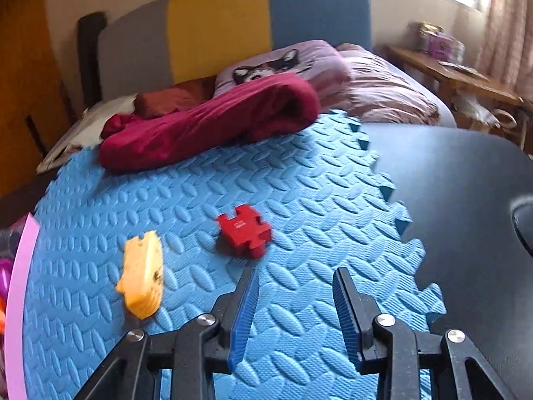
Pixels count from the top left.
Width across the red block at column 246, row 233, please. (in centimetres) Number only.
3.4

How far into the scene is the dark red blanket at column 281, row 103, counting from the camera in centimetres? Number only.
25.9

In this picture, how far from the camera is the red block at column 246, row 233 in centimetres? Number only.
18.5

